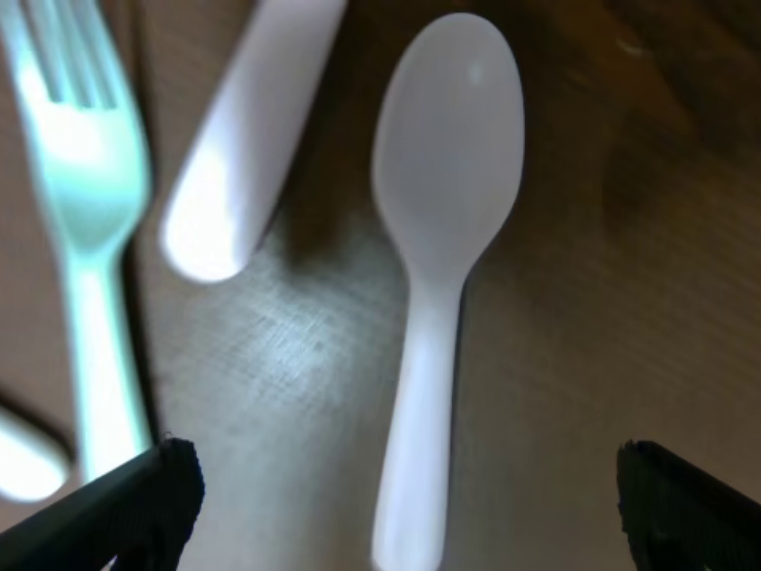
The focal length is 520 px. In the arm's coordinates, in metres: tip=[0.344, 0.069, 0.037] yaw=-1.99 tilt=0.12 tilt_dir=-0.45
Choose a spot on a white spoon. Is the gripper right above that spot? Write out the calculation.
White spoon: at (447, 175)
Going straight down, the gripper lands at: (399, 361)
Error right in the image ≈ 0.011 m
Error up in the image ≈ 0.049 m
Image right, in the arm's axes = (cos(yaw), sin(yaw)) = (cos(-1.99), sin(-1.99)) = (-0.407, -0.913)
Image up, in the arm's axes = (-sin(yaw), cos(yaw)) = (0.913, -0.407)
Move = error right × image right + error up × image up = 0.011 × (-0.407, -0.913) + 0.049 × (0.913, -0.407) = (0.040, -0.030) m
New position = tip + move = (0.344, 0.069) + (0.040, -0.030) = (0.384, 0.039) m
Distance to move = √(0.040² + (-0.030)²) = 0.050 m
Lined up (within 0.02 m)? 0.050 ≥ 0.02, so no
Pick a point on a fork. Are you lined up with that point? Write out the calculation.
Fork: at (87, 157)
Going straight down, the gripper lands at: (399, 361)
Error right in the image ≈ -0.073 m
Error up in the image ≈ 0.051 m
Image right, in the arm's axes = (cos(yaw), sin(yaw)) = (cos(-1.99), sin(-1.99)) = (-0.407, -0.913)
Image up, in the arm's axes = (-sin(yaw), cos(yaw)) = (0.913, -0.407)
Move = error right × image right + error up × image up = -0.073 × (-0.407, -0.913) + 0.051 × (0.913, -0.407) = (0.076, 0.046) m
New position = tip + move = (0.344, 0.069) + (0.076, 0.046) = (0.420, 0.115) m
Distance to move = √(0.076² + 0.046²) = 0.089 m
Lined up (within 0.02 m)? 0.089 ≥ 0.02, so no
